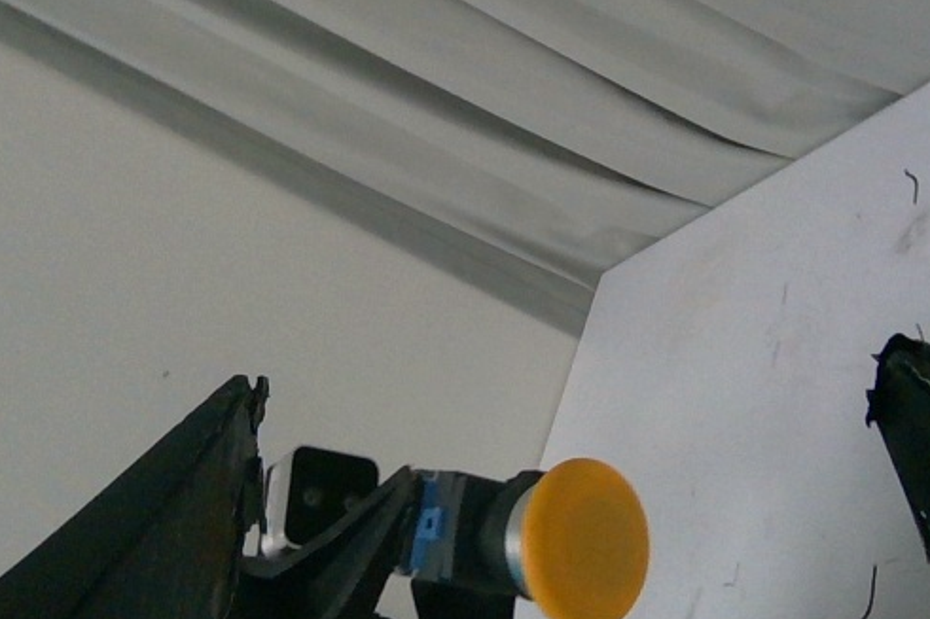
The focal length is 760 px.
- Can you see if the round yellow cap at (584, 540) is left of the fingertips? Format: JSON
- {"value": false}
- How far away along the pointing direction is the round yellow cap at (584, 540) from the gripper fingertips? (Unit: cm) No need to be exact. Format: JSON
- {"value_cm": 4}
